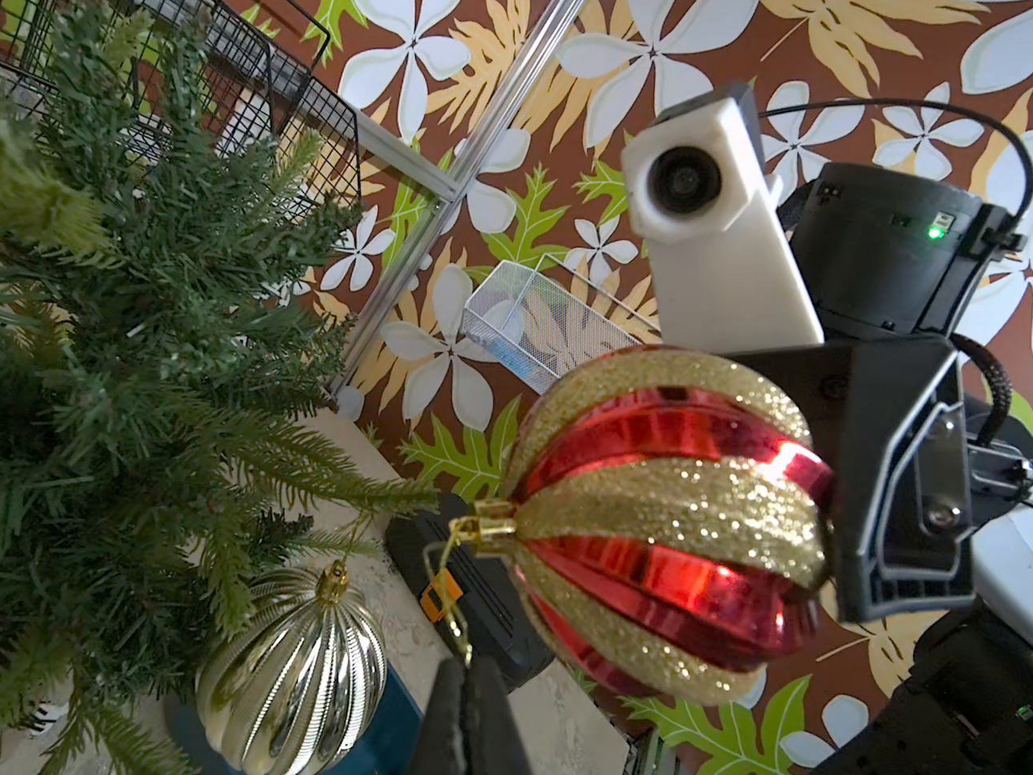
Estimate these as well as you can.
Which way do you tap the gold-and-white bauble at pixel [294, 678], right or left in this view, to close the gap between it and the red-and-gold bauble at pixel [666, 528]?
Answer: right
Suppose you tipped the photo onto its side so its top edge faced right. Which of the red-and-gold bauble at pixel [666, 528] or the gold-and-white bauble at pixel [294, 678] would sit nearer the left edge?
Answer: the gold-and-white bauble
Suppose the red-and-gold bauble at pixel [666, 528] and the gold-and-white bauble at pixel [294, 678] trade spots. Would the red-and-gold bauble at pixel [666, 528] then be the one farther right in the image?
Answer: no
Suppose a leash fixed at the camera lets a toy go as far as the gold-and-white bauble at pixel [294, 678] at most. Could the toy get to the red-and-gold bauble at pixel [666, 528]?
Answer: yes
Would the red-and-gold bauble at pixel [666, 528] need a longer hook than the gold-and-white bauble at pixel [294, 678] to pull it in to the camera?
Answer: no
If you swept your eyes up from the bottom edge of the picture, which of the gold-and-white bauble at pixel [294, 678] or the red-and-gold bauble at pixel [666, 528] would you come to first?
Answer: the gold-and-white bauble
